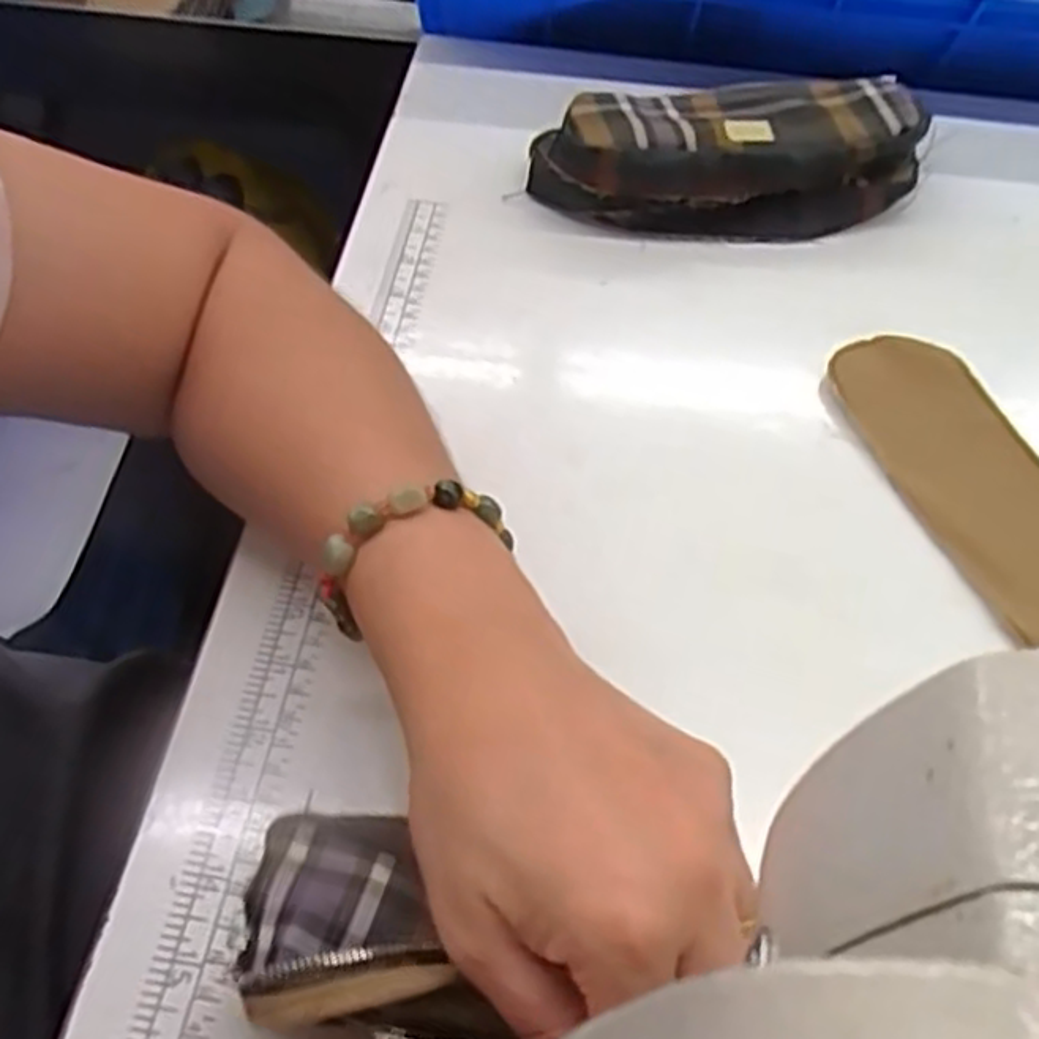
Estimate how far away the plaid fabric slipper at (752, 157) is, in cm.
51.3
